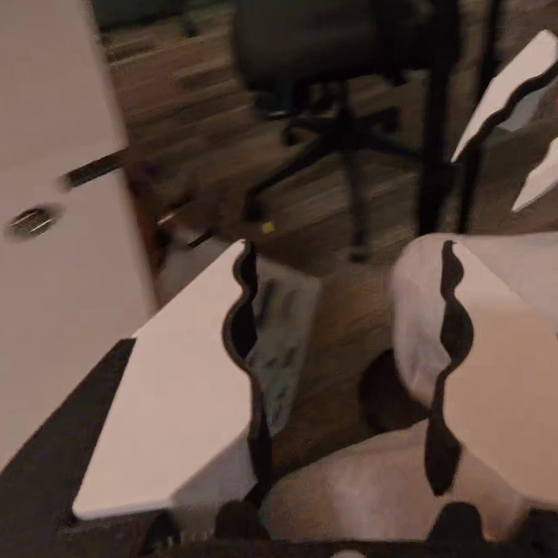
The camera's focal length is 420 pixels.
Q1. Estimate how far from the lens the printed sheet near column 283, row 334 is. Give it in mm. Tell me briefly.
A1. The printed sheet near column 283, row 334 sits 699mm from the camera.

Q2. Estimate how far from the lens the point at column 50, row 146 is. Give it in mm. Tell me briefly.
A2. The point at column 50, row 146 sits 467mm from the camera.

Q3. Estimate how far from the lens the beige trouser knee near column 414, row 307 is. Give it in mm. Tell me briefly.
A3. The beige trouser knee near column 414, row 307 sits 365mm from the camera.

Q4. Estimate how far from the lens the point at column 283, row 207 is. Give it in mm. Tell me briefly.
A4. The point at column 283, row 207 sits 1413mm from the camera.

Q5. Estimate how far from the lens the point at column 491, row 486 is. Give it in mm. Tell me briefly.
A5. The point at column 491, row 486 sits 59mm from the camera.

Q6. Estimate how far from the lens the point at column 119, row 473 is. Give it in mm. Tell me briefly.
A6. The point at column 119, row 473 sits 70mm from the camera.

